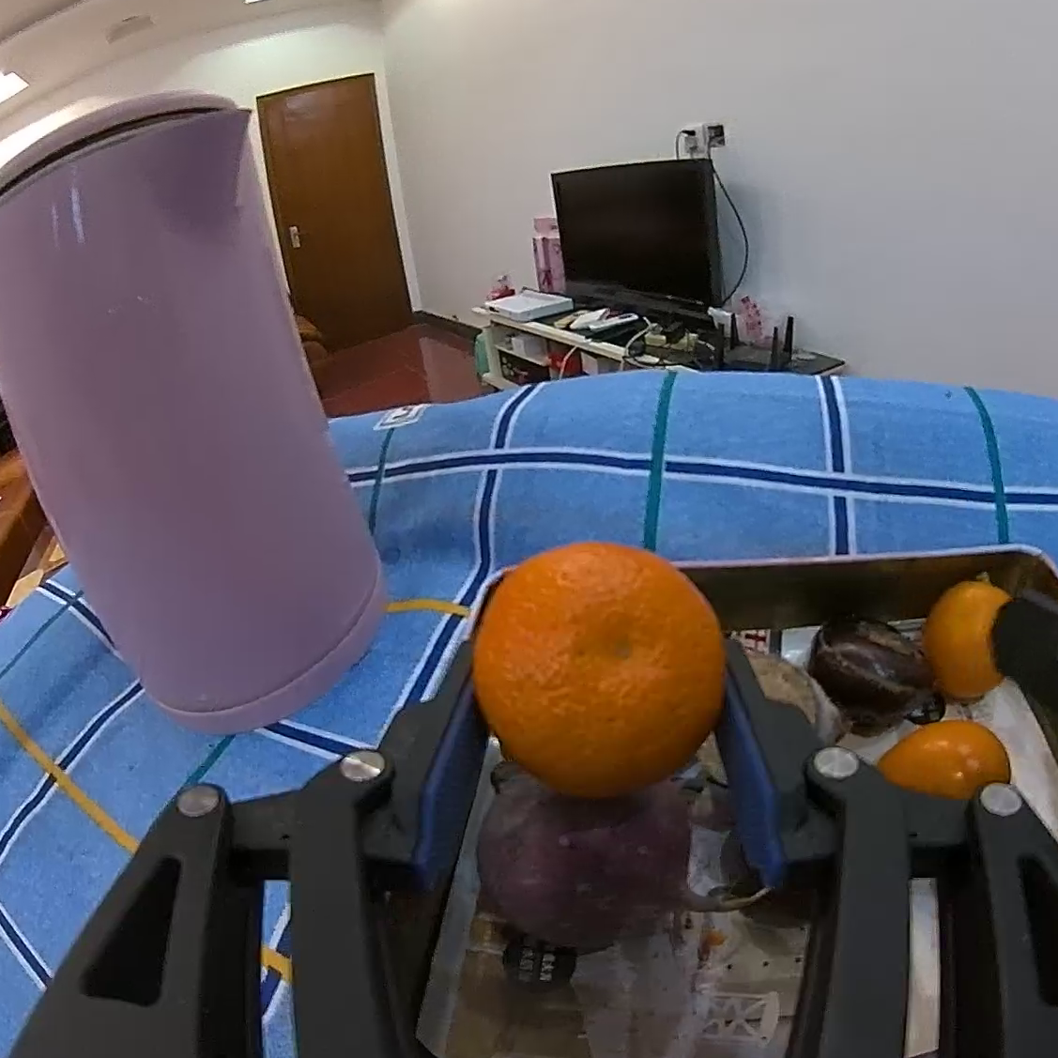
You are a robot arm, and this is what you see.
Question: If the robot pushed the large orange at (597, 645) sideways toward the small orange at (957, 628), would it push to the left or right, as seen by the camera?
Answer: right

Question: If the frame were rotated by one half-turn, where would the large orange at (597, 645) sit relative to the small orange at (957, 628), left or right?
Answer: right

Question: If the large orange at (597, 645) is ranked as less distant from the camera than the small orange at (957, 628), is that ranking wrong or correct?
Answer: correct

